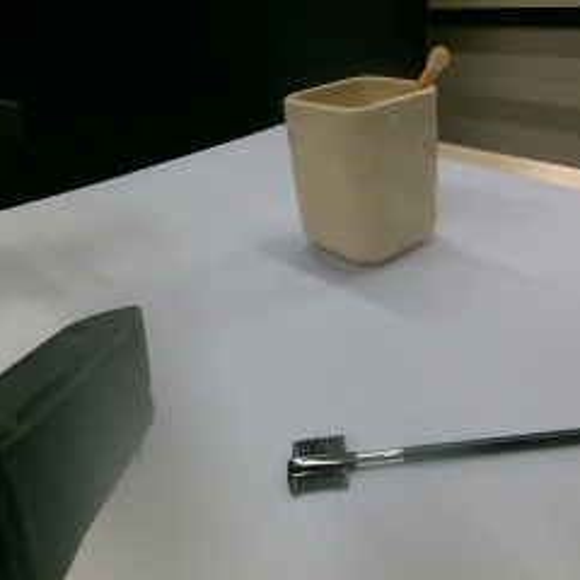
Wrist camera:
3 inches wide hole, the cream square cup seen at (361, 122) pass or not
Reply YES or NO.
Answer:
NO
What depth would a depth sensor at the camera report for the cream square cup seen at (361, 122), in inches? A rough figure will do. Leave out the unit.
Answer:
12
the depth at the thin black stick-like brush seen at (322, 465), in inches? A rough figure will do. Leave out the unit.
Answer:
9
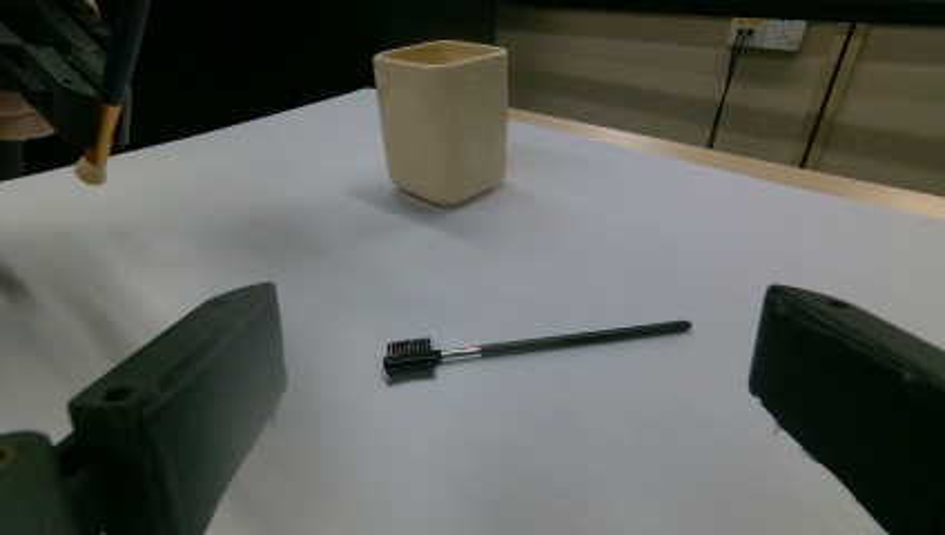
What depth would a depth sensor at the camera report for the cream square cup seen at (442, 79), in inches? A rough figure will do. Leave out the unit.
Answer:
13
